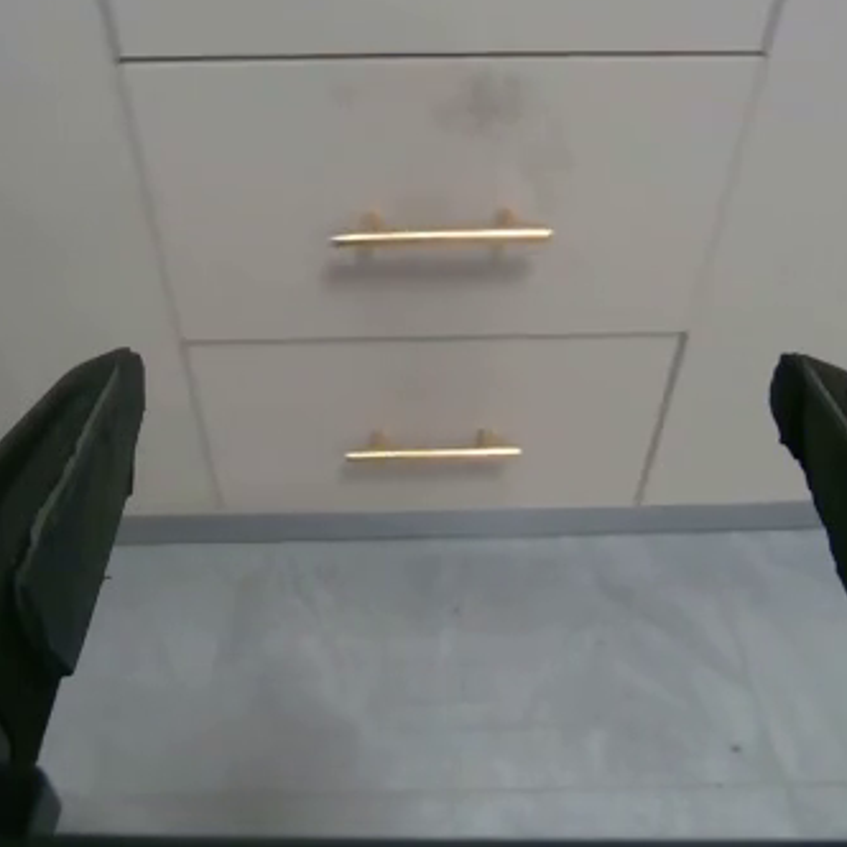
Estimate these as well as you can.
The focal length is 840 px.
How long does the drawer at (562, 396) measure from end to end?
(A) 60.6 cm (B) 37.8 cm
(B)
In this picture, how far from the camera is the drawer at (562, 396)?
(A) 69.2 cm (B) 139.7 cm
(A)
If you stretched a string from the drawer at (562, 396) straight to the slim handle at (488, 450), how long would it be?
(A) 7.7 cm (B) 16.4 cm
(A)
